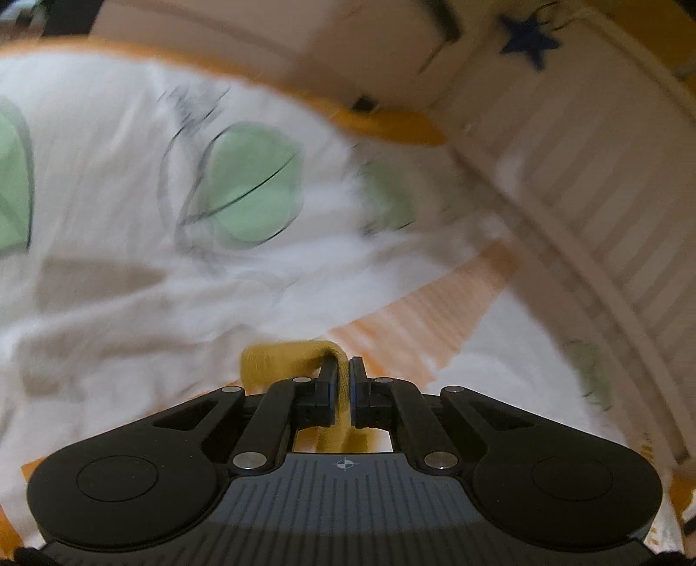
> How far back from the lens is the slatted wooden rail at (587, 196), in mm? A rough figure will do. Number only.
778
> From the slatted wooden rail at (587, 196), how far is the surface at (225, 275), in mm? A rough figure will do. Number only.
1055
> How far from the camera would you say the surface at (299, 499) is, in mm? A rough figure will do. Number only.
50
